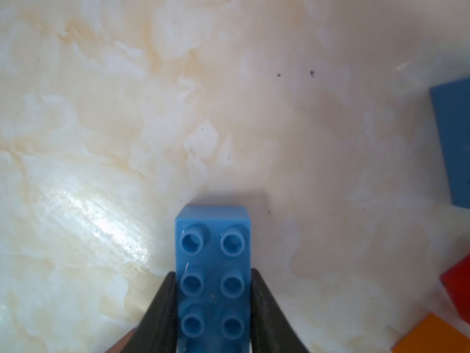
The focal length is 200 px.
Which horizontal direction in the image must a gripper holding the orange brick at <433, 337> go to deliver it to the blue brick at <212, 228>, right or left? left
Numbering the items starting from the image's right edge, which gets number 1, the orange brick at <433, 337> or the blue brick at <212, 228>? the orange brick
